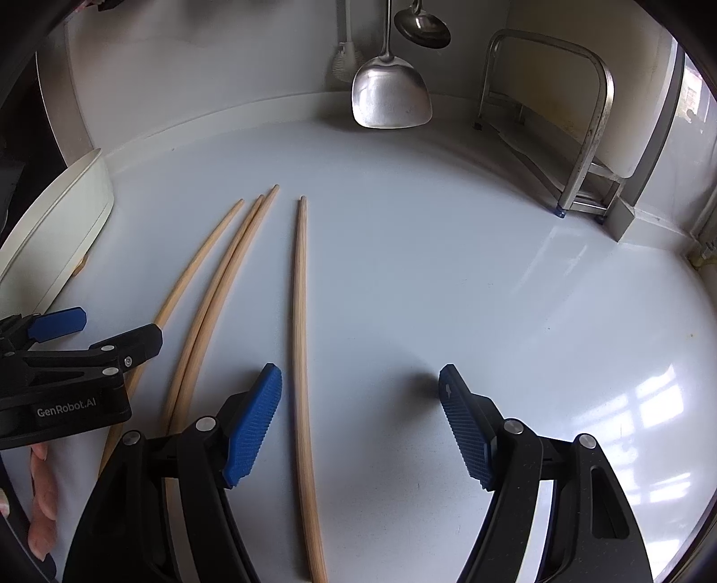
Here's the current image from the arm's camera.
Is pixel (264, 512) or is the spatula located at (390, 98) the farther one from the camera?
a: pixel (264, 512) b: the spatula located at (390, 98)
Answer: b
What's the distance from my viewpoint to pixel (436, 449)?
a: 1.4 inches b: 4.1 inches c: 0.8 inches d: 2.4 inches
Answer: b
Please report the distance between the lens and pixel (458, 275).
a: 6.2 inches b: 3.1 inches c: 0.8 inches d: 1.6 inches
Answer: a
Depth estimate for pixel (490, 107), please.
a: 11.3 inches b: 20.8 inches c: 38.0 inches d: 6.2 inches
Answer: a
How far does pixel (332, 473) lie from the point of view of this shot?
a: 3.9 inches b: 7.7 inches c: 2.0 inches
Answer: a
